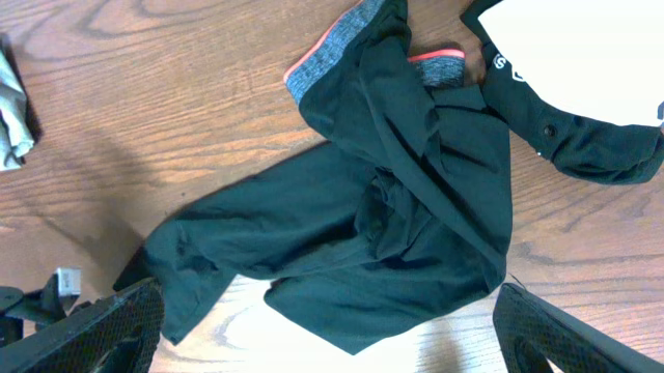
How far should the hand move laterally to line up with the black garment at (605, 153) (centimetres)? 26.9 centimetres right, approximately.
Would the hand remain short of the black garment at (605, 153) following a 10 centimetres forward move along its axis? Yes or no? Yes.
